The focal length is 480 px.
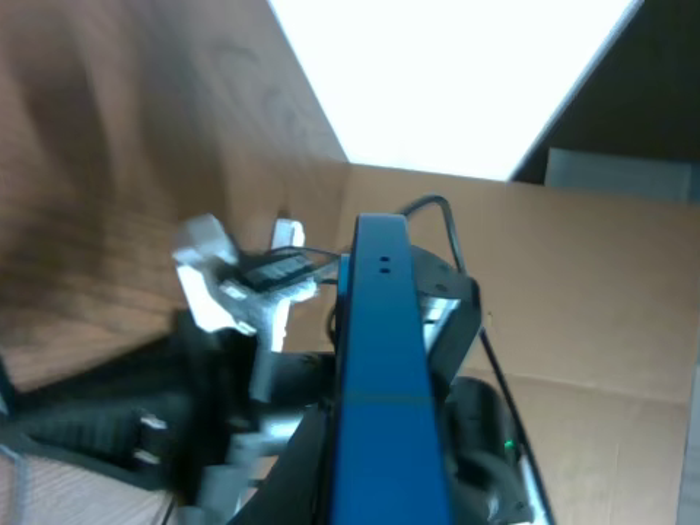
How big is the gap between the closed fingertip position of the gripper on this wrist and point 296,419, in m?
0.16

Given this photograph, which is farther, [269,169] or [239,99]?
[269,169]

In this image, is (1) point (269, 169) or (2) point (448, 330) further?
(1) point (269, 169)

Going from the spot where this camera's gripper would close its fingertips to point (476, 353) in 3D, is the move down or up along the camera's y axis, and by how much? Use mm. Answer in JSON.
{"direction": "down", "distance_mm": 160}

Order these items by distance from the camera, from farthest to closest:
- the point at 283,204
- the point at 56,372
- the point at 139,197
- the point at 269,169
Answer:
the point at 283,204 → the point at 269,169 → the point at 139,197 → the point at 56,372

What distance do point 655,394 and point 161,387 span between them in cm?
100.7

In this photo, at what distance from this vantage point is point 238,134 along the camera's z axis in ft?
1.60

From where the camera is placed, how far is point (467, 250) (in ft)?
3.35

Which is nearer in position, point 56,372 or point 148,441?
point 148,441

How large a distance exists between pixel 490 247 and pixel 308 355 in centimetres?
80.6

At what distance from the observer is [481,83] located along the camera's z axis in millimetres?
616

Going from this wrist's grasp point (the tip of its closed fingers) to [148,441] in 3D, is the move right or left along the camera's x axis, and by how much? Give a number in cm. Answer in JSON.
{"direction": "left", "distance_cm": 9.5}

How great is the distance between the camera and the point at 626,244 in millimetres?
951

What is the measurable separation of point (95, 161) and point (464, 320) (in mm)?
240

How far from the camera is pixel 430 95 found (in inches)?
26.60

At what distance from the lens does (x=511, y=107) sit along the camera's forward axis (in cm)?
67.0

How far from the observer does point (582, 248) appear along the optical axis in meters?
0.97

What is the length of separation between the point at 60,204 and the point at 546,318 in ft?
3.00

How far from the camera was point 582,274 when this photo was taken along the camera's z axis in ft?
3.16

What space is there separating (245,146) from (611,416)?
2.871 feet

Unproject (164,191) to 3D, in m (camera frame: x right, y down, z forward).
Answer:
(-0.144, -0.055, 0.374)

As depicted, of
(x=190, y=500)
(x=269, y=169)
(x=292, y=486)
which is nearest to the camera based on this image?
(x=292, y=486)

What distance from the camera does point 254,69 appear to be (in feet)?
1.65

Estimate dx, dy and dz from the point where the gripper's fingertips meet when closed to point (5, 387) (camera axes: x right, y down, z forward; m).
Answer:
(-0.154, 0.021, 0.116)

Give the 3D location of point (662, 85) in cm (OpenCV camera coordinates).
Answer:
(76.3, -43.3, 111.6)

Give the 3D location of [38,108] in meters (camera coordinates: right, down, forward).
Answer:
(-0.160, -0.079, 0.248)

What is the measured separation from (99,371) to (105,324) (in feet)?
0.41
